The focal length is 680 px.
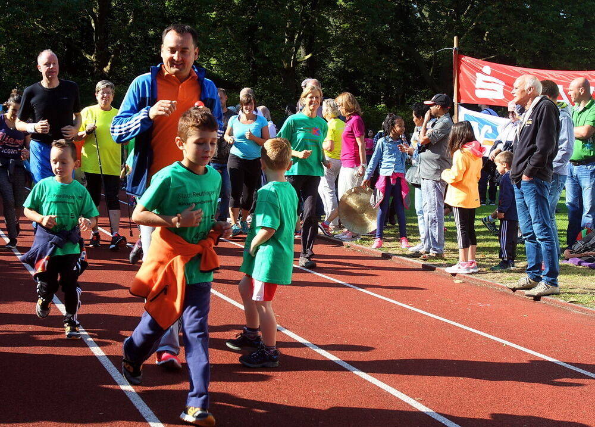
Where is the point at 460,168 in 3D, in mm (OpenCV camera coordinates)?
(2047, -569, 8602)

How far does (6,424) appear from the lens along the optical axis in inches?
149

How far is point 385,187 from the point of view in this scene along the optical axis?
34.9ft

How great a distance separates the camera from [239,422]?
13.1 ft

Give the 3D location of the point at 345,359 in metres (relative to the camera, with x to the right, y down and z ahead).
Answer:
(0.37, 1.12, 5.27)

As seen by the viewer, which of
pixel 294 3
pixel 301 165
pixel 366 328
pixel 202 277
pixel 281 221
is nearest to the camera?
pixel 202 277

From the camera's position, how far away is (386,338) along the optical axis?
5.90 metres

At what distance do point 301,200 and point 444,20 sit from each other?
2803 centimetres

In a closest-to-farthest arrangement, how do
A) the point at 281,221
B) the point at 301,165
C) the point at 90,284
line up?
the point at 281,221, the point at 90,284, the point at 301,165

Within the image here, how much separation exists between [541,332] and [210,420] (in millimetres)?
3740

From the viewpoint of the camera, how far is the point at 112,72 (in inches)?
1097

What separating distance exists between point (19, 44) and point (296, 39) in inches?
496

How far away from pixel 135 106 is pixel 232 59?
2960 cm

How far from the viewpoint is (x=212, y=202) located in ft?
13.5

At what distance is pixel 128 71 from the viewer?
93.8 ft

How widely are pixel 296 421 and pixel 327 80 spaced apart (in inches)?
1374

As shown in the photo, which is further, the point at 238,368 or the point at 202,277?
the point at 238,368

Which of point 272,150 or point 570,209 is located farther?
point 570,209

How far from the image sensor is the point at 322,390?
4570 mm

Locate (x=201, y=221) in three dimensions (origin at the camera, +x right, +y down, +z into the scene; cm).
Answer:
(-56, 5, 401)

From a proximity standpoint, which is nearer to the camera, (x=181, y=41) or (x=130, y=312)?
(x=181, y=41)

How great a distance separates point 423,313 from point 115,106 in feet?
66.8

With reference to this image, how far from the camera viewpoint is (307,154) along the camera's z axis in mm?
8492
